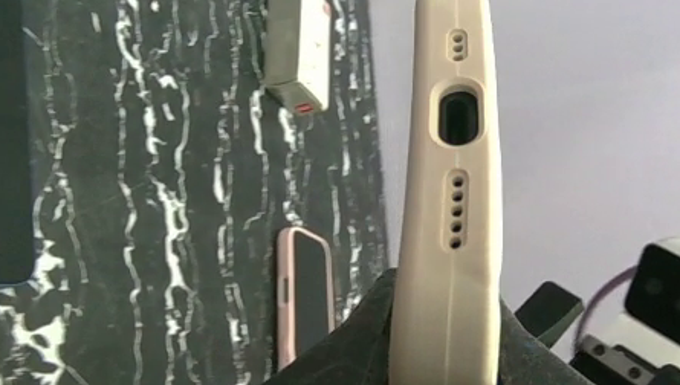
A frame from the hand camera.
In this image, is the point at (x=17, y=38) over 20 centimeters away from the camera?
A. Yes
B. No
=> A.
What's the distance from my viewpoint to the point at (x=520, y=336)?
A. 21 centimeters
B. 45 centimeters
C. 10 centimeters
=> C.
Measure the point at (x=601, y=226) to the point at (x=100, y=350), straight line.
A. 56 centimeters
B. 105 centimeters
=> A.
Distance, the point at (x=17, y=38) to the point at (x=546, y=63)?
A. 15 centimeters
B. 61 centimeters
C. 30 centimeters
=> B.
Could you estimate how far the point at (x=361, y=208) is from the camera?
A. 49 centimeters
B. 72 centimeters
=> B.
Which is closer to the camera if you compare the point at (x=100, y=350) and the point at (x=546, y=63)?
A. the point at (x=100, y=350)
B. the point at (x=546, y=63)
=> A.
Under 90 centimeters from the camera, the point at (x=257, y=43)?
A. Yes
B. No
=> A.
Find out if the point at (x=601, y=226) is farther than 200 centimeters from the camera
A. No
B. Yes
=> A.
